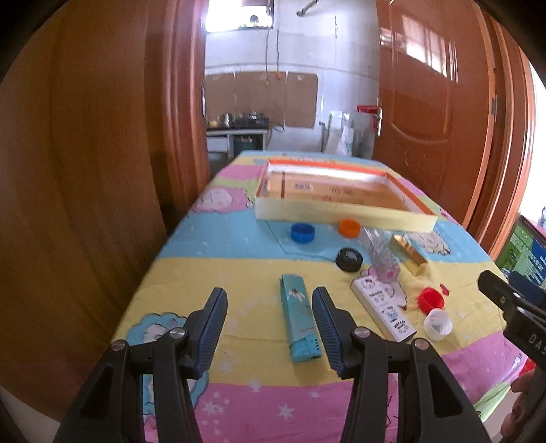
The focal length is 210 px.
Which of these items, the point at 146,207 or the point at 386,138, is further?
the point at 386,138

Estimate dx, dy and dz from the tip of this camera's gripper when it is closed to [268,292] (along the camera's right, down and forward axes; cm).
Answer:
(-0.2, 1.5, 5.6)

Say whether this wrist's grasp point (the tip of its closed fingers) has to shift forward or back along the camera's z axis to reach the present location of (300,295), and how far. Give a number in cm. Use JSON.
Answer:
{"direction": "forward", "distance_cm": 4.1}

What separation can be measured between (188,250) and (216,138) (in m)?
1.766

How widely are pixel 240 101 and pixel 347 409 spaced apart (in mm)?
2465

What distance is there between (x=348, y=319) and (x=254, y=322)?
0.094 meters

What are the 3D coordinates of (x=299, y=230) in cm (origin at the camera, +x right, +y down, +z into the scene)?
(3.6, -1.0, 26.5)

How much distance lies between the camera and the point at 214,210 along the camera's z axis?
313mm

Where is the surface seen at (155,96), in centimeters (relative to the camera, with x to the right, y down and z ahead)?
(-17.9, -21.9, 23.1)

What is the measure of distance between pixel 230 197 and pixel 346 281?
9.50 inches

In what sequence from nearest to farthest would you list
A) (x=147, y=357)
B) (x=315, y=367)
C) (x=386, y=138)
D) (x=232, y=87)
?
(x=147, y=357)
(x=315, y=367)
(x=386, y=138)
(x=232, y=87)

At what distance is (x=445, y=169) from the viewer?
0.566 metres

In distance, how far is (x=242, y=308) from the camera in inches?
6.71

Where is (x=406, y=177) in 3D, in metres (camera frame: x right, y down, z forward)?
(0.668, -0.303, 0.851)

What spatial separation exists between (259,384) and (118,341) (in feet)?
0.314

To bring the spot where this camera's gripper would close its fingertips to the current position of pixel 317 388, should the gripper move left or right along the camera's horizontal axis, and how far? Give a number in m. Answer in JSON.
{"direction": "right", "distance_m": 0.032}

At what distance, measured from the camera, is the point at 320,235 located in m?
0.267

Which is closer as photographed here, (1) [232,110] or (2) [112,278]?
(2) [112,278]

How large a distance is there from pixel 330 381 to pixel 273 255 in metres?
0.145

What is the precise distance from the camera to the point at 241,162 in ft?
1.890

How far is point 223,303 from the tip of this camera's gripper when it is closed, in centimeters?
3.4

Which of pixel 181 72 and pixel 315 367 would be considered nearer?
pixel 315 367

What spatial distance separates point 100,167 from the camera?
0.453 feet

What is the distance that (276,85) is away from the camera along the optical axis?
5.978ft

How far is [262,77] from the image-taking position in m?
1.765

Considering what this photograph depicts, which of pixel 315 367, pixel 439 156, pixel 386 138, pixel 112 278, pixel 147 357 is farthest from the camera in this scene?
pixel 386 138

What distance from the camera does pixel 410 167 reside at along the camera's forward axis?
2.638 ft
